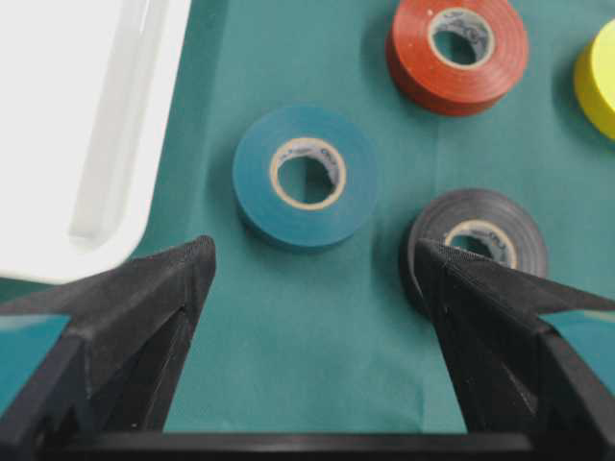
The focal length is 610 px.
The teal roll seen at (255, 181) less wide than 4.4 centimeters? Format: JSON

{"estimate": false}

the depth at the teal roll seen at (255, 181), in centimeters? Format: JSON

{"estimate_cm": 28.9}

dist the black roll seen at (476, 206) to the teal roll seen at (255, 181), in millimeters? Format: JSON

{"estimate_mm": 108}

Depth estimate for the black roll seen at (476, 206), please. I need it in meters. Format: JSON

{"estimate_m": 0.298}

